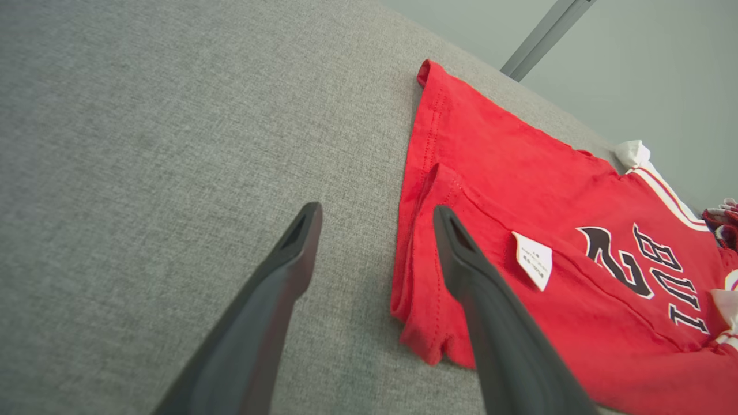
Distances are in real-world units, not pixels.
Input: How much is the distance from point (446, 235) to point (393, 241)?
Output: 2.3 inches
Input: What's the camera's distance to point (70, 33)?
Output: 5.4 inches
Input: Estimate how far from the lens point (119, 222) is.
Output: 4.1 inches
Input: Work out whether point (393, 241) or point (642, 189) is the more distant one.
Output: Point (642, 189)
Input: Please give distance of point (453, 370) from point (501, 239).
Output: 3.2 inches
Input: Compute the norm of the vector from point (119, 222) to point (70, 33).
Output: 4.7 inches
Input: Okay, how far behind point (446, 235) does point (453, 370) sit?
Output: 1.5 inches
